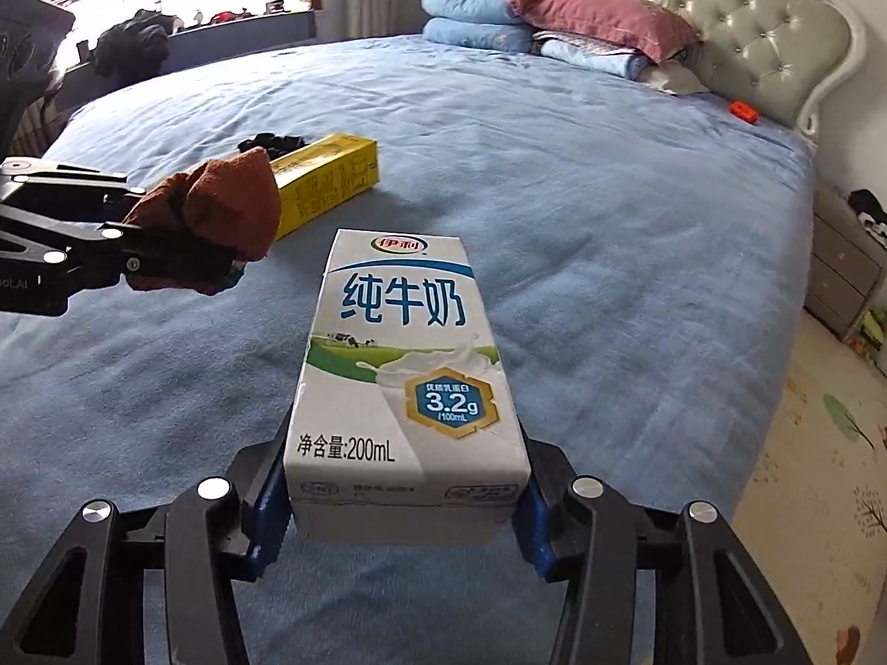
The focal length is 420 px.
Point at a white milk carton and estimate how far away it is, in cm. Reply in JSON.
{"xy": [403, 444], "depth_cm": 8.3}
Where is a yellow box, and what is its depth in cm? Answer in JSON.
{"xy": [317, 177], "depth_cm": 29.4}
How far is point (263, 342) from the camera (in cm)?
21.1
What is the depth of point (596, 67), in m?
1.14
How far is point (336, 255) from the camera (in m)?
0.14
